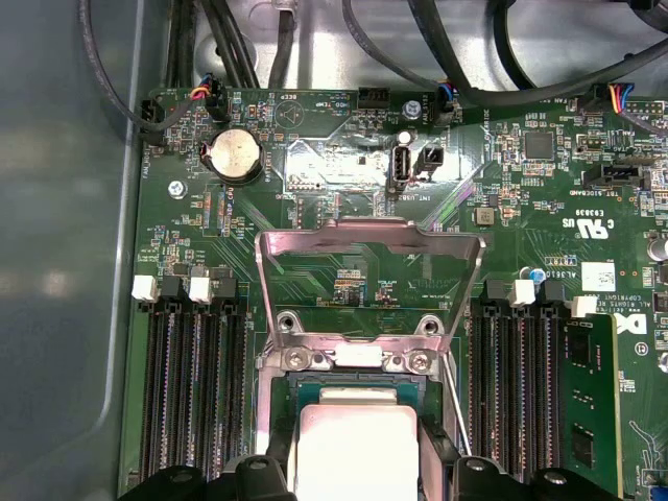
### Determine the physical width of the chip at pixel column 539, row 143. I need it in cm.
I'd estimate 1.1 centimetres.

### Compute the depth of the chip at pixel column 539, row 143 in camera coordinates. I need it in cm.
Roughly 16.7 centimetres from the viewpoint.

